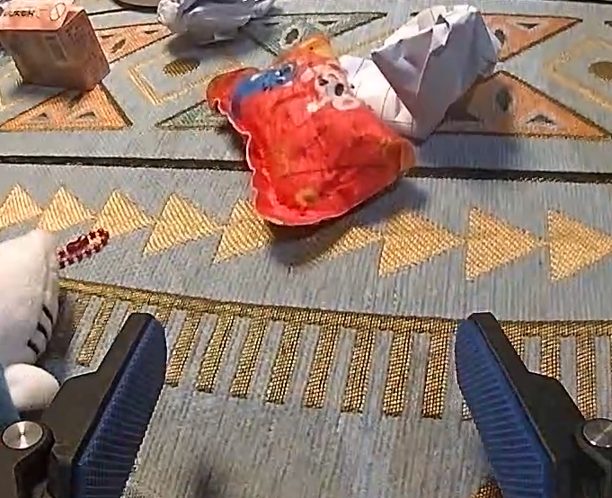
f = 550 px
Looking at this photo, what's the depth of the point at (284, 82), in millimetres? Roughly 198 mm.
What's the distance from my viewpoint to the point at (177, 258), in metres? 0.187 m.
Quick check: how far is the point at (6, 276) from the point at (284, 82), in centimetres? They're about 11.9 cm apart.
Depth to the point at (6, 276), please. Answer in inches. Depth: 5.9 in.
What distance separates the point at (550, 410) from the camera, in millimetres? 84 mm from the camera.
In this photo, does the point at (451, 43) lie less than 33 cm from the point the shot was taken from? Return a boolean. true
